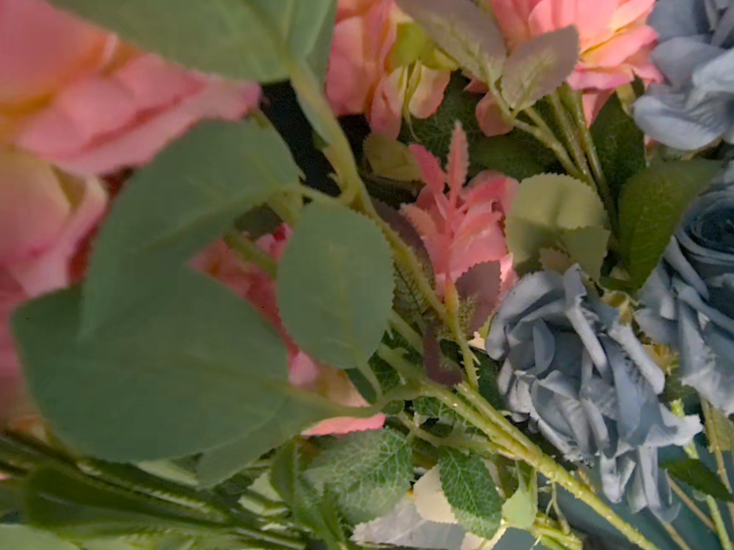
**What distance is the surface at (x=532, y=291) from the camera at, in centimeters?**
~13.7cm.

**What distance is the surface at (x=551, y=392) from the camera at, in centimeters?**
~13.4cm.

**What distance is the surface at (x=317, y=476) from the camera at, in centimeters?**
~12.6cm.

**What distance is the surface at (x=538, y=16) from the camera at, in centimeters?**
~12.6cm.

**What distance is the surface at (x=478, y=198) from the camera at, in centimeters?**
~12.8cm.

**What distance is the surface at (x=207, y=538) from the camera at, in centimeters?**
~12.7cm.

